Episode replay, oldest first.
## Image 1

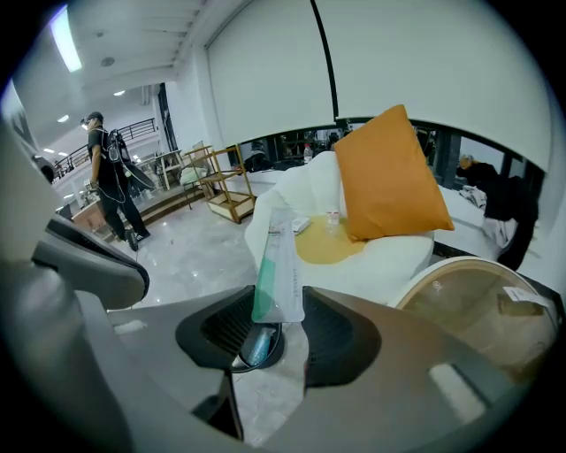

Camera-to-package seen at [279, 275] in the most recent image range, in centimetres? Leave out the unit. 11.5
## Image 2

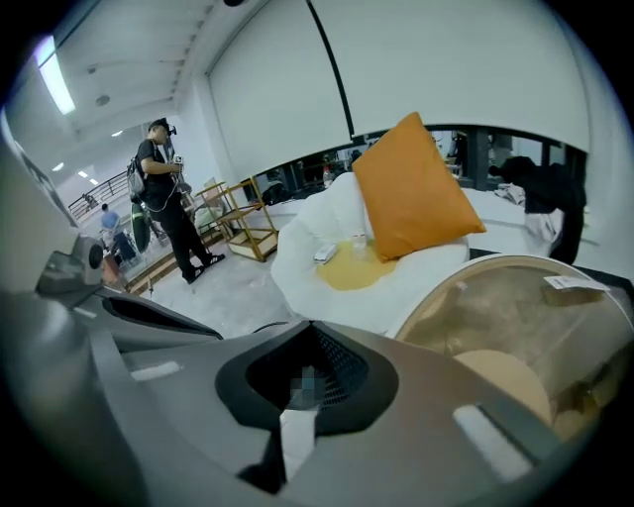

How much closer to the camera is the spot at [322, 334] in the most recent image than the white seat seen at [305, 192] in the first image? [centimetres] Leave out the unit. 69.4
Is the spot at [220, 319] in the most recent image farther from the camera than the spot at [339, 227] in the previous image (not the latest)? Yep.
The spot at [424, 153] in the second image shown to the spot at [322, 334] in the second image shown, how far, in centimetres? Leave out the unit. 59.8
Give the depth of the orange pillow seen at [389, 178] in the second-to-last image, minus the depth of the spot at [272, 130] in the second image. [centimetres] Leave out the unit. -82.5
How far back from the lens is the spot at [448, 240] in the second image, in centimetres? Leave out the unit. 38.9
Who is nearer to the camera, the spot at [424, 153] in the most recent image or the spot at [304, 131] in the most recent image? spot at [424, 153] in the most recent image
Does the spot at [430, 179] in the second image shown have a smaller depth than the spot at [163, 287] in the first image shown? Yep.
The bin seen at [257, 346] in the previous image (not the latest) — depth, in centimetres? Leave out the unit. 38.3
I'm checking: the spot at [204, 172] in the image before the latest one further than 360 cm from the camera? Nope.
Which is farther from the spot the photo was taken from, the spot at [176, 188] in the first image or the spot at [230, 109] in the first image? spot at [176, 188] in the first image
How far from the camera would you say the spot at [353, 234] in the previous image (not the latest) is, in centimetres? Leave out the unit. 53.1
